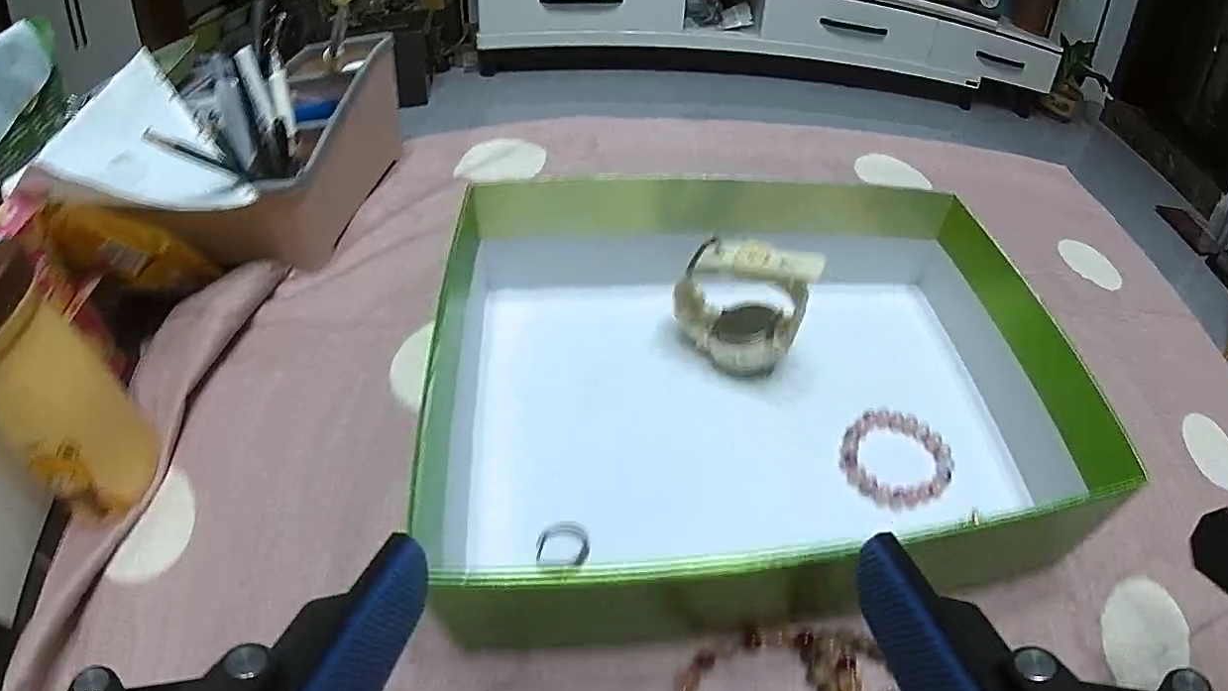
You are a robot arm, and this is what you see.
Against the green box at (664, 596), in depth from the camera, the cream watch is farther.
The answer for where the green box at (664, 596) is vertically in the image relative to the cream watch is down.
